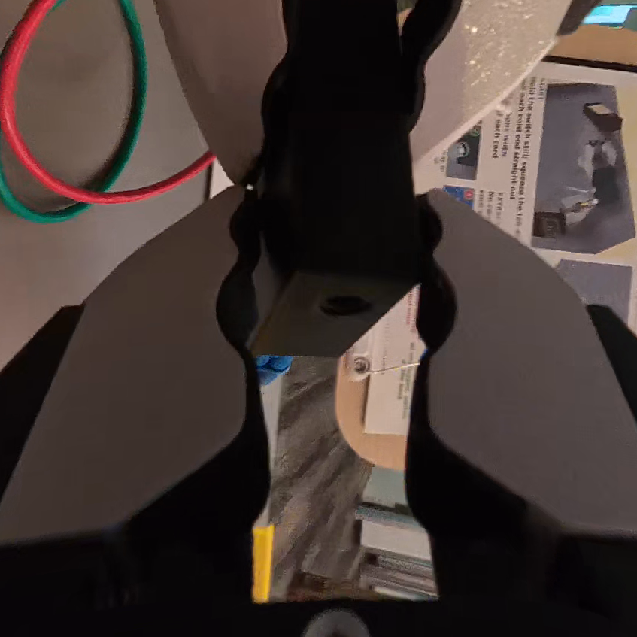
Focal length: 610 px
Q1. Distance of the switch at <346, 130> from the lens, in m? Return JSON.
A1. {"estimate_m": 0.112}

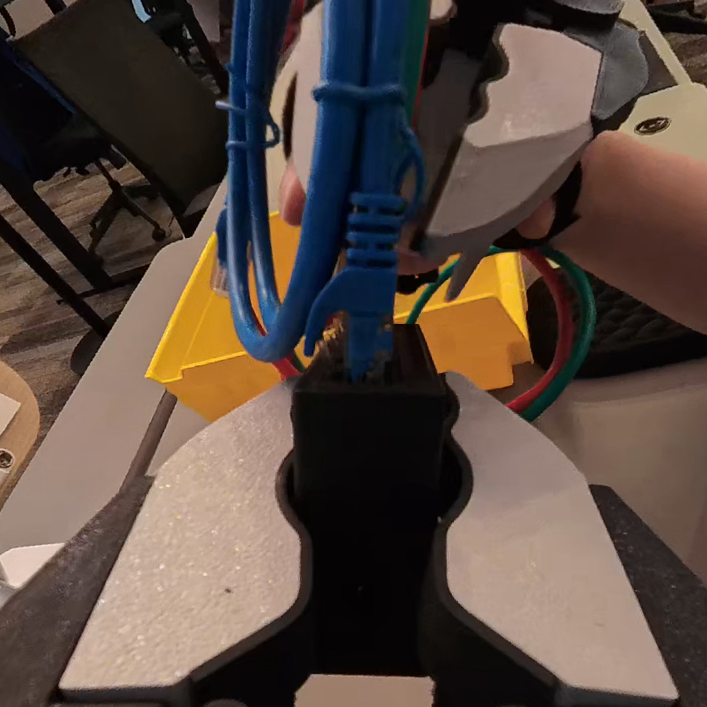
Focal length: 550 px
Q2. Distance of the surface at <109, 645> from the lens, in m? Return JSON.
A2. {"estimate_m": 0.064}

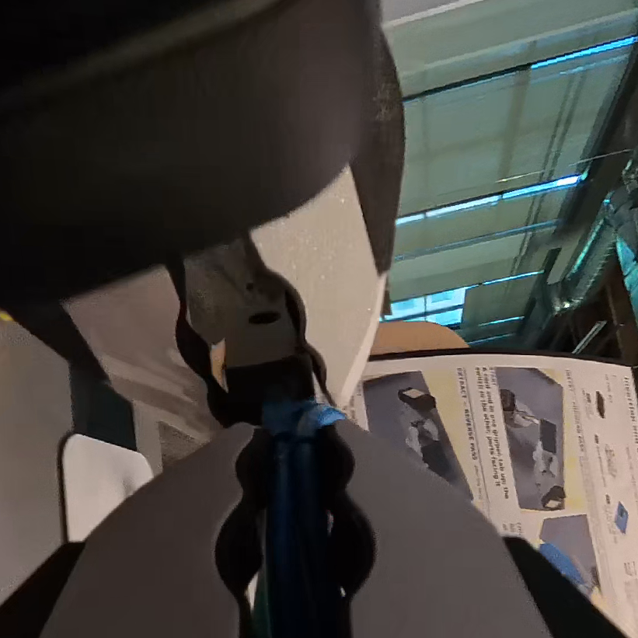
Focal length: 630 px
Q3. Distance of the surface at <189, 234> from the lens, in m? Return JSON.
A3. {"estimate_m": 0.052}

